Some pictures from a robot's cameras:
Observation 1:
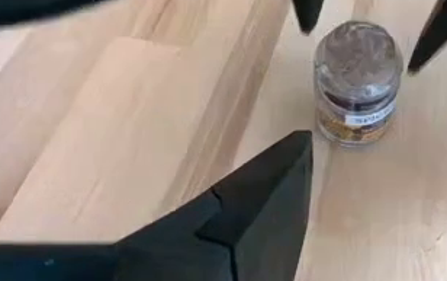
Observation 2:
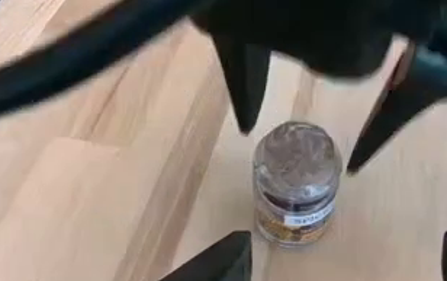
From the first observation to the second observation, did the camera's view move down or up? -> Up
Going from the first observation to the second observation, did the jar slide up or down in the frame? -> Down
